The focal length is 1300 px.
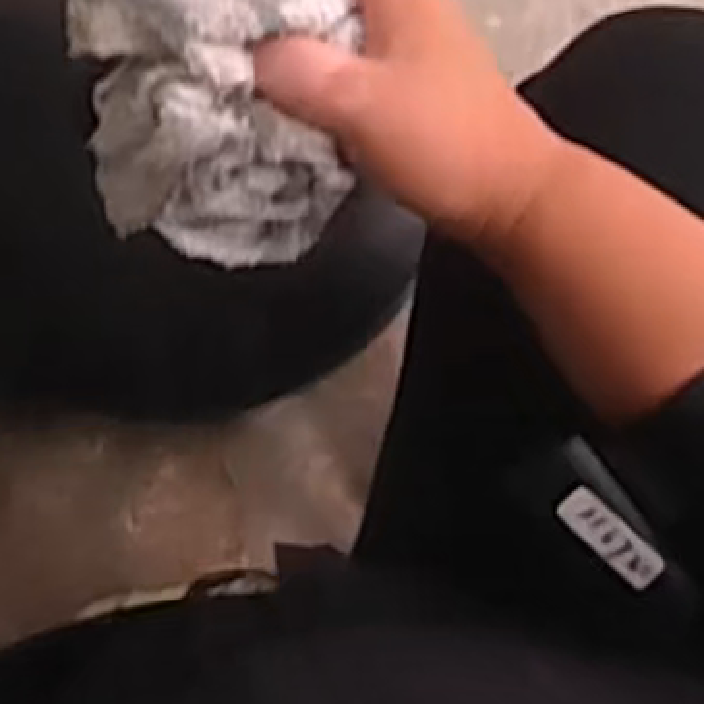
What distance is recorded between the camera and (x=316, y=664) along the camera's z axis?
1.237 feet

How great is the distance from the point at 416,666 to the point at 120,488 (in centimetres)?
57.4

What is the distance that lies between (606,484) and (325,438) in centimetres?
49.8

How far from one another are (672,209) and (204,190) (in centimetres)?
15.6

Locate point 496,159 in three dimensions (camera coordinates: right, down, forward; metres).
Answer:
(0.047, -0.063, 0.425)

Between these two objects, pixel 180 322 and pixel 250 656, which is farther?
pixel 180 322

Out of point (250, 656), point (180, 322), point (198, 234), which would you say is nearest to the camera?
point (250, 656)

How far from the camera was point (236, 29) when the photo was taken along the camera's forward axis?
399mm

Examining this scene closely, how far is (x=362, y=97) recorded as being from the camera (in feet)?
1.36

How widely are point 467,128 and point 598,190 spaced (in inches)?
1.97

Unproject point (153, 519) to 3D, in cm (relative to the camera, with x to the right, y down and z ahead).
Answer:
(-13.7, 11.6, 89.2)

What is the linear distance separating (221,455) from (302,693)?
573mm

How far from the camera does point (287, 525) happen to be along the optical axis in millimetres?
924

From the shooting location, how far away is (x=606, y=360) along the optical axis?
16.99 inches

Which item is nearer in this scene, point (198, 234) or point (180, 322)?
point (198, 234)

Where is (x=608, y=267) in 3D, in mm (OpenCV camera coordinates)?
(83, -27, 428)

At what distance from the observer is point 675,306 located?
42.1 centimetres

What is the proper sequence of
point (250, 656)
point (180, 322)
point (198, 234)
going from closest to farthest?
point (250, 656), point (198, 234), point (180, 322)

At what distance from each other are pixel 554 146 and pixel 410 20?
0.06 m

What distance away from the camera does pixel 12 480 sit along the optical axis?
0.91 metres

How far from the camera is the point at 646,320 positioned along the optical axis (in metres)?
0.42

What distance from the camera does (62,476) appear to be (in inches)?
35.57
